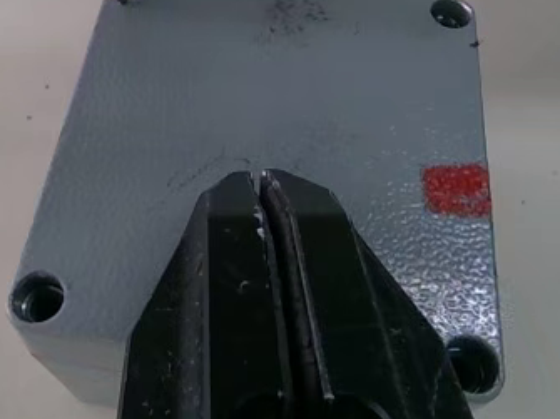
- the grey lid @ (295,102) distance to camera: 11.5 centimeters
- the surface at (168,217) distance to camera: 10.2 centimeters
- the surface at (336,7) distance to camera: 12.6 centimeters
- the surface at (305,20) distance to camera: 12.4 centimeters
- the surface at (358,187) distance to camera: 10.9 centimeters
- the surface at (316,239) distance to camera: 8.0 centimeters
